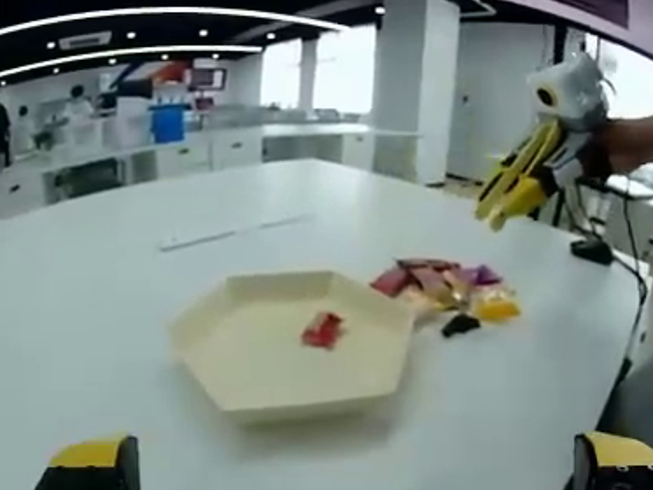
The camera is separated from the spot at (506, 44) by 13 feet.
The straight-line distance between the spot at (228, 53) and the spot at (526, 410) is 22 feet.
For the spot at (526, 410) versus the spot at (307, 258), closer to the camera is the spot at (526, 410).
